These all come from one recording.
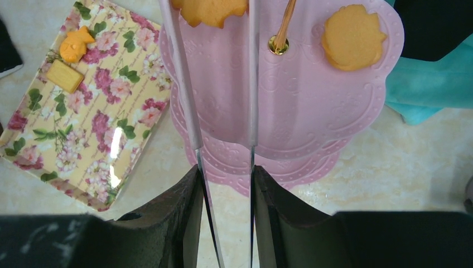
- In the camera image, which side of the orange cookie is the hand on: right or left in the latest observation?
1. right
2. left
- 2. left
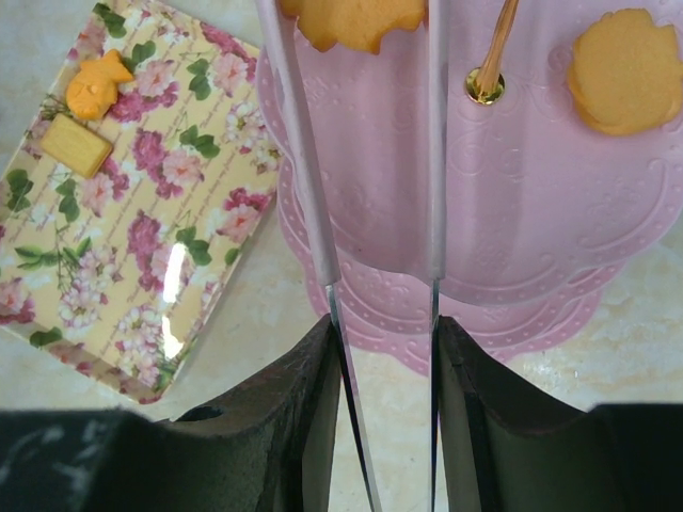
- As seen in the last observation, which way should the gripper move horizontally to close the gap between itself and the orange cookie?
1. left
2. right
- 2. right
